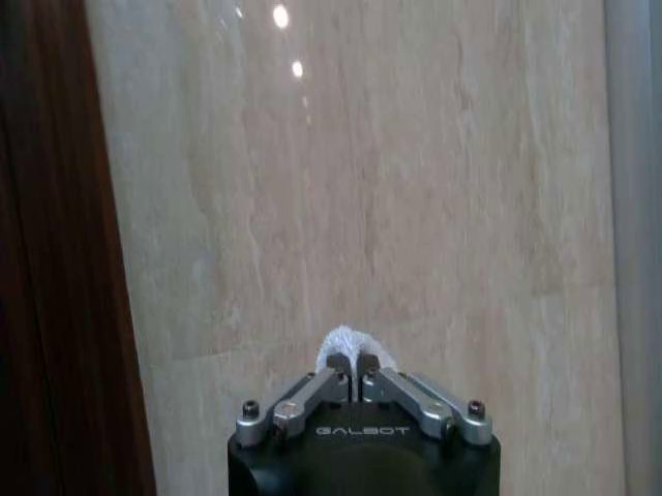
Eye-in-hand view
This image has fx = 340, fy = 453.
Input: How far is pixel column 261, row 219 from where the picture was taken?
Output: In this image, the depth of pixel column 261, row 219 is roughly 13.3 inches.
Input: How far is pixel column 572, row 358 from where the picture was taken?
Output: In this image, the depth of pixel column 572, row 358 is roughly 13.7 inches.
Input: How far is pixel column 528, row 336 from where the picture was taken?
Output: In this image, the depth of pixel column 528, row 336 is roughly 13.6 inches.
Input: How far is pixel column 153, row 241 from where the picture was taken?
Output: In this image, the depth of pixel column 153, row 241 is roughly 13.4 inches.
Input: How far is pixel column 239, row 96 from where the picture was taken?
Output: In this image, the depth of pixel column 239, row 96 is roughly 12.9 inches.
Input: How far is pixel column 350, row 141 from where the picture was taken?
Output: In this image, the depth of pixel column 350, row 141 is roughly 13.0 inches.
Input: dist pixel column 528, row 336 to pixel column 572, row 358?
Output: In the real scene, pixel column 528, row 336 and pixel column 572, row 358 are separated by 2.0 inches, point to point.
